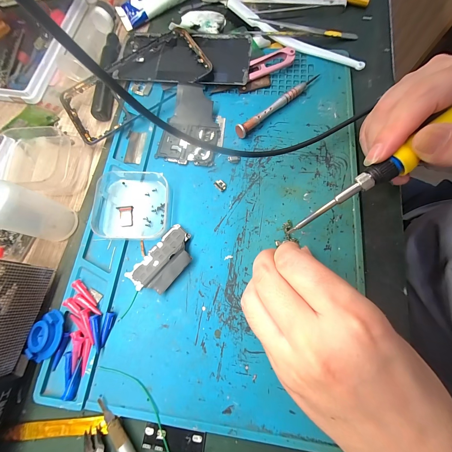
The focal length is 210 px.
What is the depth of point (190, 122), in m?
0.211
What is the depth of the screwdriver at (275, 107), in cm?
22.3
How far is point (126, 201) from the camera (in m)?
0.187
